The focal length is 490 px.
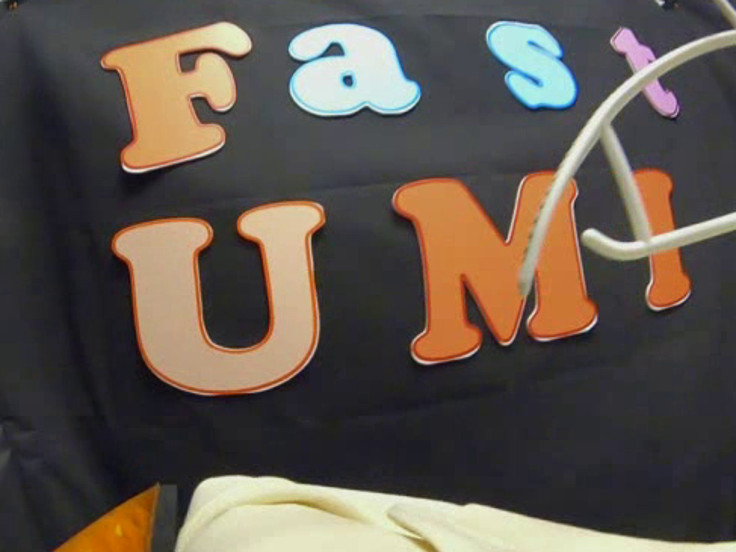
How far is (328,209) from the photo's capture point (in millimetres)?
732

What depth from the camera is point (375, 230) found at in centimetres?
73.4

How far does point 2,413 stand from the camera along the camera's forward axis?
58.2cm

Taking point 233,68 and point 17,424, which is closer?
point 17,424

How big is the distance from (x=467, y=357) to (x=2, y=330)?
74.2cm

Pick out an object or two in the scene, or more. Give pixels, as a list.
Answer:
- bare white hanger (712, 155)

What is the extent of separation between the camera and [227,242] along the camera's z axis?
2.313 feet

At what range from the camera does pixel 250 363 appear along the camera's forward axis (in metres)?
0.677

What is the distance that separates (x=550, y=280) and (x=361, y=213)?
331mm

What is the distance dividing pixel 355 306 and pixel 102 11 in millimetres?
829

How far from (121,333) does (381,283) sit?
1.346 ft

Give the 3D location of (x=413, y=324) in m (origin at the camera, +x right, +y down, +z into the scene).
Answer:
(0.070, 0.080, 0.720)

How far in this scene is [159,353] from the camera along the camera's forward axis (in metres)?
0.662

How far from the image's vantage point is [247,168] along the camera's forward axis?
2.396 feet

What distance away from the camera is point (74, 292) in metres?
0.681

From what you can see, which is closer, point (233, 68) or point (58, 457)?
point (58, 457)

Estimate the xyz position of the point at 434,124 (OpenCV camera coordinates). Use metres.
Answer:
(0.128, -0.283, 0.791)
